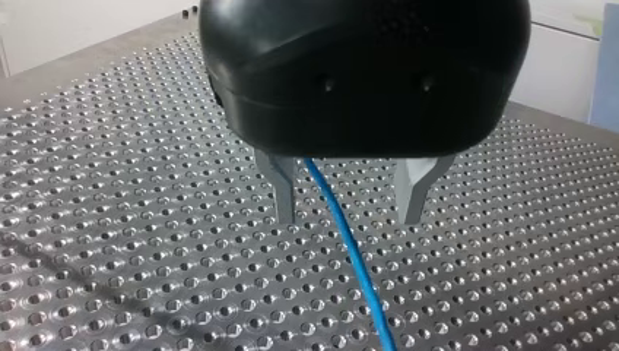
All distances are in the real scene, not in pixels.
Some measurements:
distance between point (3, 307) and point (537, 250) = 39 centimetres
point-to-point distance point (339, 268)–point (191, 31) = 47 centimetres
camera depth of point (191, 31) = 65 centimetres
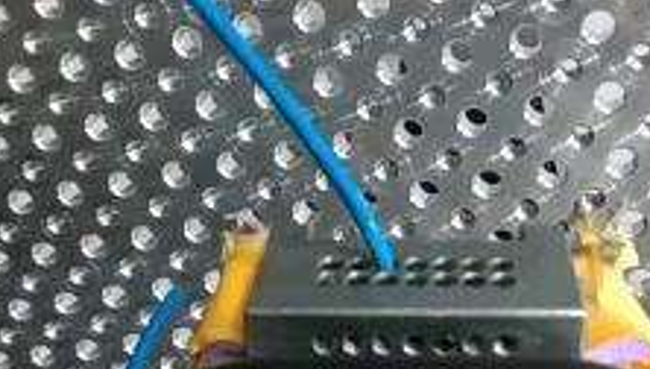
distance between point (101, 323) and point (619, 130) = 20 centimetres
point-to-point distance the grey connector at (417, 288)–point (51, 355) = 26 centimetres
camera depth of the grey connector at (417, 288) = 11 centimetres
